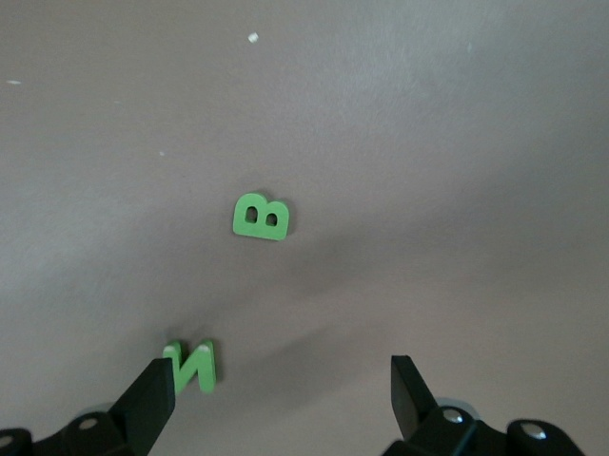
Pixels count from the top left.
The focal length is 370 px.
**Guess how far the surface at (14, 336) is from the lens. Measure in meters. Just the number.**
0.225

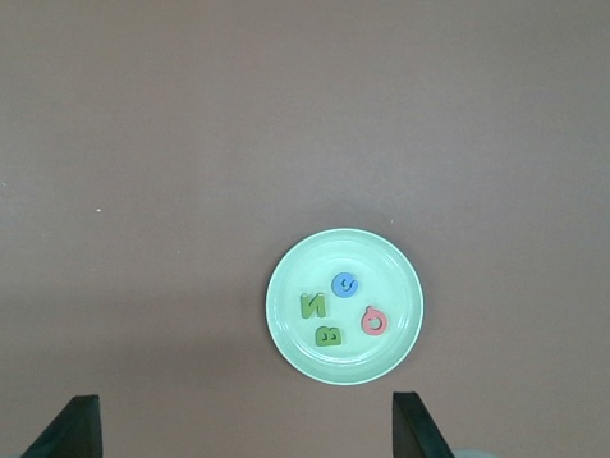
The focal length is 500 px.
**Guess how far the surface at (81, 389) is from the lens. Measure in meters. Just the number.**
0.645

